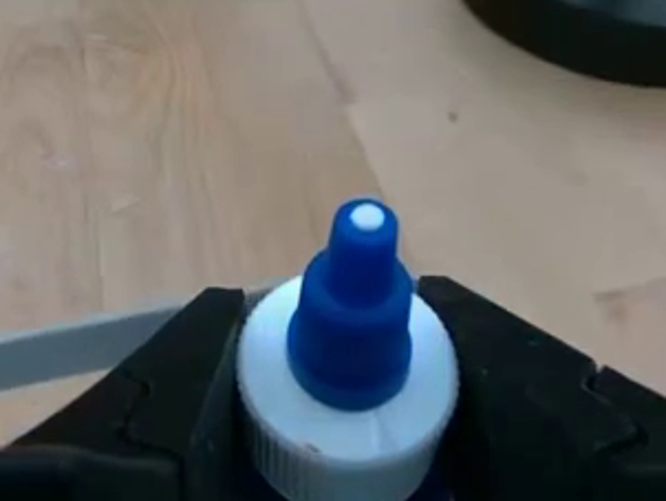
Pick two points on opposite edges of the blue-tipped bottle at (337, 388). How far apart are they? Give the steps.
True size ≈ 2.4 cm
Edges: (239, 383), (455, 394)
Size in the image = √((455 - 239)² + (394 - 383)²) = 216 px
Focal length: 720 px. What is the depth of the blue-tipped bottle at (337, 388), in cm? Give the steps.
Distance = focal length × true size / size in the image = 720 × 2.4 / 216 = 8.0 cm
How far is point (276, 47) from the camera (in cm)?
27.5
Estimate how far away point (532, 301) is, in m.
0.201
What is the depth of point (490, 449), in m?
0.079
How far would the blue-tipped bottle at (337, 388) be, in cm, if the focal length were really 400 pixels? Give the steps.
Distance = focal length × true size / size in the image = 400 × 2.4 / 216 = 4.4 cm
